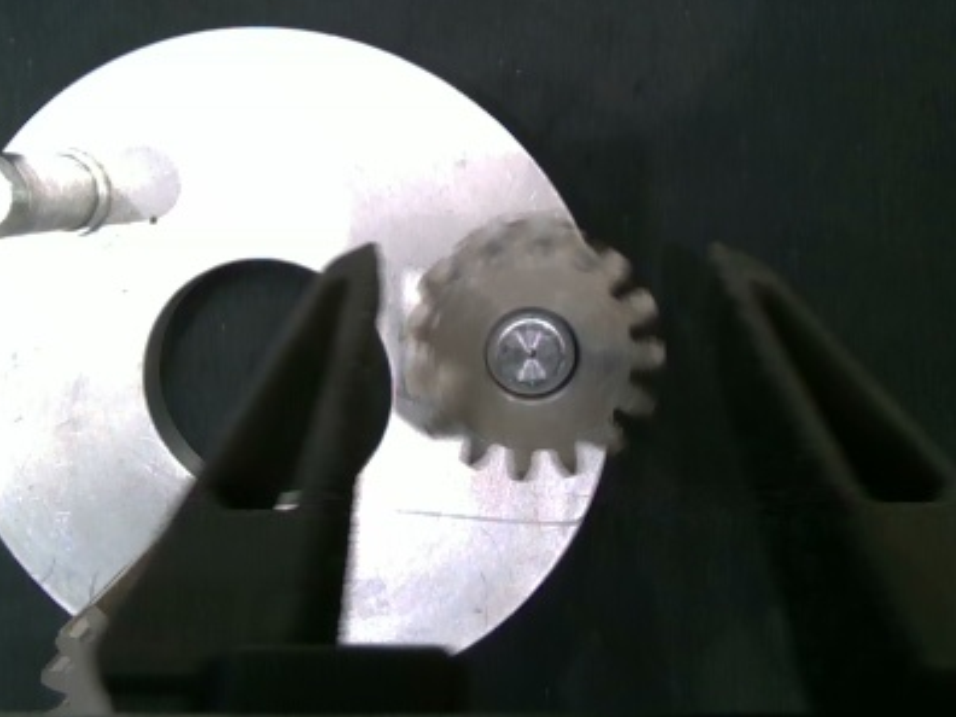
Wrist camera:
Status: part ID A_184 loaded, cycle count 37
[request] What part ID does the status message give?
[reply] The part ID is A_184.
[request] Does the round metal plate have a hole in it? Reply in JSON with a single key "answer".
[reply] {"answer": "yes"}
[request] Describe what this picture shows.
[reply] A robot gripper's two dark fingers are held over a toothed metal gear on a shiny round plate with a large central hole, with a bare metal pin to the left and part of another gear at the lower left.
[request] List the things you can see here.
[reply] Metal disc, gears, metal pin, gripper fingers
